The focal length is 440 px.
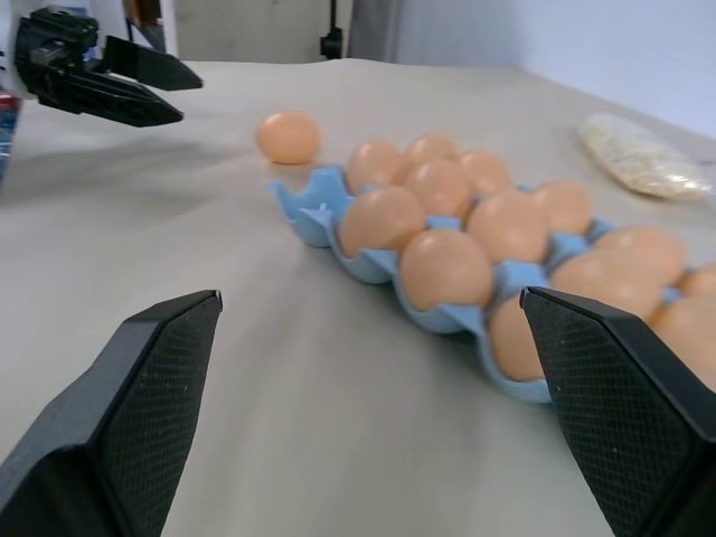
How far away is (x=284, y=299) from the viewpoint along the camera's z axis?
22.3 centimetres

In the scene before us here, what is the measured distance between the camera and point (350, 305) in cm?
22.5

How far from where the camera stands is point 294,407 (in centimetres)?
17.1

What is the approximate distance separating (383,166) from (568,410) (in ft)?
0.694

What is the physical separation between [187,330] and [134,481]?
1.09 inches

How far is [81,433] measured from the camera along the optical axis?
0.180 ft

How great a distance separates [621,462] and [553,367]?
2.5cm

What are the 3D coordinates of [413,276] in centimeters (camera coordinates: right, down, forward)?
(2.7, 0.4, 19.1)

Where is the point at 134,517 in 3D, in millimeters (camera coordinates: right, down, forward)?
(-31, 36, 62)

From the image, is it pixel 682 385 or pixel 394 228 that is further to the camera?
pixel 394 228

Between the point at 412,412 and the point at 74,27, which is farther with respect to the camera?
the point at 74,27

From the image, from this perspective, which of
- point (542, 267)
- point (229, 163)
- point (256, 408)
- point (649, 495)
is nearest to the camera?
point (649, 495)

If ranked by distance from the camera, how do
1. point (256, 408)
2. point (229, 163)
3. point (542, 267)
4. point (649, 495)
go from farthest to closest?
point (229, 163)
point (542, 267)
point (256, 408)
point (649, 495)

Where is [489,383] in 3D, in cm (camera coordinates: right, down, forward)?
(6.0, 5.0, 19.2)

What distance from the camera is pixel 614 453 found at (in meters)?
0.068

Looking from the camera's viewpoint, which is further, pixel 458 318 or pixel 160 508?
pixel 458 318

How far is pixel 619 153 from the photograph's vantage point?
40.9 cm

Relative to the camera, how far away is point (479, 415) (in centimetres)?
17.8

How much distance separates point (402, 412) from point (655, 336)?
4.61 inches

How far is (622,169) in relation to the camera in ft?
1.332

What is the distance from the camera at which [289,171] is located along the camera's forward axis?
0.344m

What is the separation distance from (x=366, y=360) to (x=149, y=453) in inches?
5.34

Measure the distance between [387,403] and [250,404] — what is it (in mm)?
54
